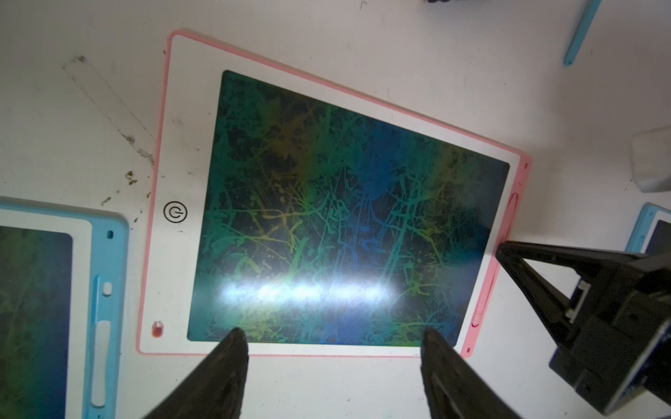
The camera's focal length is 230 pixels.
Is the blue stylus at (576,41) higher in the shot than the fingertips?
Yes.
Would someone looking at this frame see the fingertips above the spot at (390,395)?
Yes.
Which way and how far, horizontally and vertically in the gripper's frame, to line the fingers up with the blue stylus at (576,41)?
The alignment correction needed for the blue stylus at (576,41) in the gripper's own frame is 21.2 cm right and 11.8 cm up.
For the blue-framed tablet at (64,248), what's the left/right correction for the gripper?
Relative to the jaws, the side-to-side position of the blue-framed tablet at (64,248) is 15.6 cm left.
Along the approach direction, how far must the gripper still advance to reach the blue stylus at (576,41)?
Depth-wise, along the approach, the blue stylus at (576,41) lies in front of the fingers by 18.1 cm.
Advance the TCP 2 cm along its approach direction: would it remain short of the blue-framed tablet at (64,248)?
Yes
